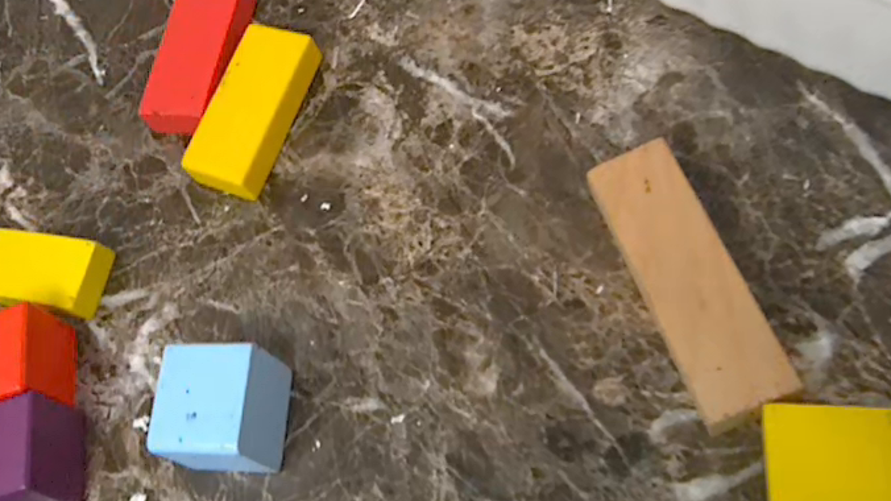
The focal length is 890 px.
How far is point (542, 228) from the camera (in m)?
0.277
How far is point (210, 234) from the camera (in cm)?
31.9
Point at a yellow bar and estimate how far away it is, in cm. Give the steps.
Position in the image: (276, 61)
Edge pixels: (213, 189), (292, 32)
Span in pixels = sqrt((292 - 213)^2 + (189 - 32)^2) = 176 px
Physical span: about 6.2 cm
Depth = focal length * physical span / span in pixels = 890 * 6.2 / 176 = 31.4 cm
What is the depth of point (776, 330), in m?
0.240
